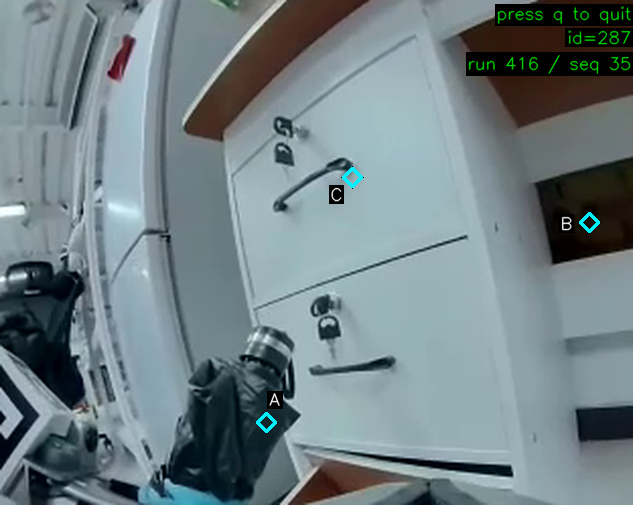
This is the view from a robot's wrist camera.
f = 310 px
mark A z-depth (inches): 7
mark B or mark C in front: mark C
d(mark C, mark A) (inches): 9
